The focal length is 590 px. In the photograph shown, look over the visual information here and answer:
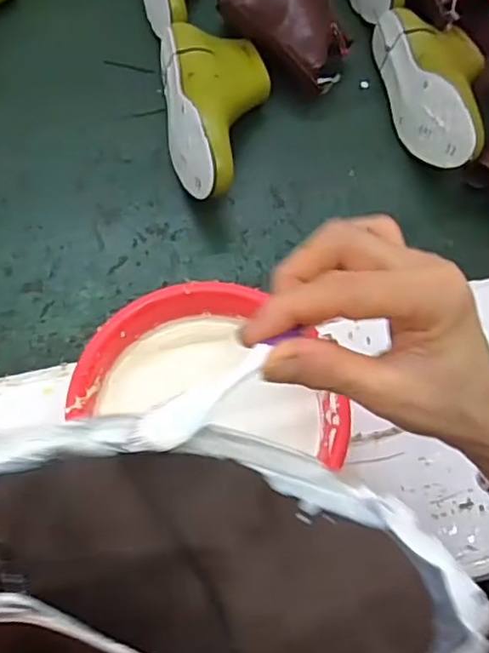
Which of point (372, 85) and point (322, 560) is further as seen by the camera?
point (372, 85)

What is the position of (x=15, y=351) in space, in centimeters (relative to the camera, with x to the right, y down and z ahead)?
(-20.7, 2.3, 53.1)

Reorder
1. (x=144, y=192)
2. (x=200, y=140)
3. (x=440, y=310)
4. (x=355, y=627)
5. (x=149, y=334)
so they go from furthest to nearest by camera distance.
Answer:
(x=144, y=192)
(x=200, y=140)
(x=149, y=334)
(x=440, y=310)
(x=355, y=627)

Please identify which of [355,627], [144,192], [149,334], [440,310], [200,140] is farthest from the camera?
[144,192]

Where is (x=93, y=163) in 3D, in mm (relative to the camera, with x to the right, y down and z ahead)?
(-163, -175, 649)

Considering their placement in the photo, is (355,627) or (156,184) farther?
(156,184)

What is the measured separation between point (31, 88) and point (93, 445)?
2.033ft

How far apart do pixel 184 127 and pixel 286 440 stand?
1.094 feet

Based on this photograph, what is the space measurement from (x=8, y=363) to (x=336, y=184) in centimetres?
38.2

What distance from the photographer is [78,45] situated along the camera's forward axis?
2.404 ft

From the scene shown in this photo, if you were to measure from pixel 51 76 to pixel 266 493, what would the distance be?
640 millimetres

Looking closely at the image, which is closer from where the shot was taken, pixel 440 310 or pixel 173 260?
pixel 440 310

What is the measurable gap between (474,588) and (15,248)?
1.678 ft

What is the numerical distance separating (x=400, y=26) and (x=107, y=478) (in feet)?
2.190

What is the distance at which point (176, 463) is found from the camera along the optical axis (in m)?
0.226

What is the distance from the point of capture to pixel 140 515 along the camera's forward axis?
0.706 feet

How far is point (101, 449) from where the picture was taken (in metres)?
0.209

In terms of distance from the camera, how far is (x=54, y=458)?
198mm

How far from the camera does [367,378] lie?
10.24 inches

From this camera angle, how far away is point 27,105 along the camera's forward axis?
0.691 meters

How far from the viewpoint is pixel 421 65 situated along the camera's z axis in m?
0.666

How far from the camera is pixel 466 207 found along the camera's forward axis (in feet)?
2.065

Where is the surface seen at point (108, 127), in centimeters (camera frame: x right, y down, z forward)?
(-15.3, -22.2, 67.4)
